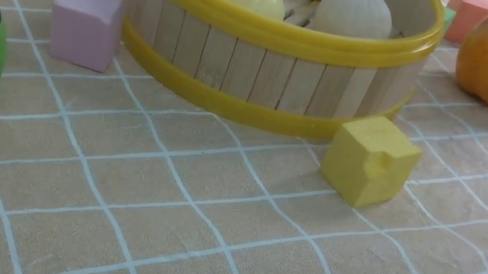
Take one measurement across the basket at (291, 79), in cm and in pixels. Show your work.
Real size ≈ 18.1 cm
Edges: (131, 54), (429, 54)
Apparent size = 429 - 131 = 298 px
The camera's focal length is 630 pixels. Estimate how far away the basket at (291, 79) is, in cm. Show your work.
Distance = focal length × real size / apparent size = 630 × 18.1 / 298 = 38.3 cm
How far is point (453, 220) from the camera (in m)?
0.359
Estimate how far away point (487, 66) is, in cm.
45.3
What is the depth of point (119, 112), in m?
0.352
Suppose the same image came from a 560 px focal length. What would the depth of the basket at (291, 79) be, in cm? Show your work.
Distance = focal length × real size / apparent size = 560 × 18.1 / 298 = 34.0 cm
